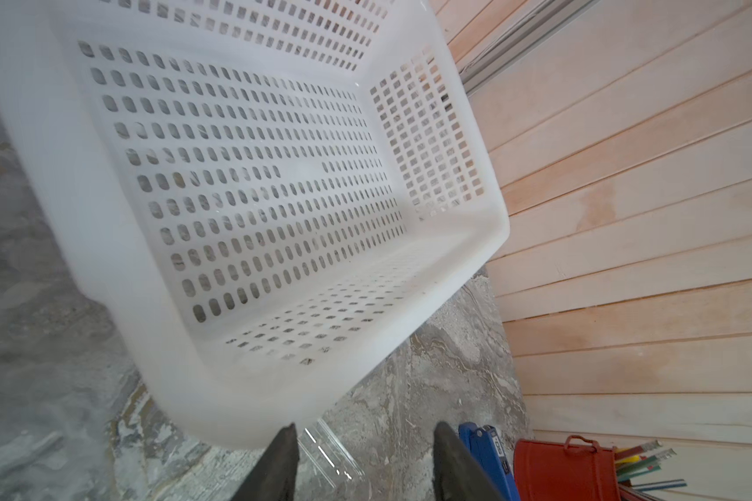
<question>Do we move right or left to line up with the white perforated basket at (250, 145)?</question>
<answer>Left!</answer>
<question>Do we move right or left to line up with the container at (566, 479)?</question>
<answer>Right!</answer>
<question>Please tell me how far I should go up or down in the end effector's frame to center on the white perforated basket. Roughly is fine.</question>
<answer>6 cm up in the tool frame.</answer>
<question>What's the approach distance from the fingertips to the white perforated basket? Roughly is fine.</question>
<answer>About 18 cm.</answer>
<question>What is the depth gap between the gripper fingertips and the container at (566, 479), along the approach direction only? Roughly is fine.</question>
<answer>Around 15 cm forward.</answer>
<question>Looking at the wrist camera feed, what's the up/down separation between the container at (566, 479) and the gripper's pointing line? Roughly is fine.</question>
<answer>Roughly 30 cm down.</answer>
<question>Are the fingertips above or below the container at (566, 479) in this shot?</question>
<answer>In the shot, the fingertips are above the container at (566, 479).</answer>
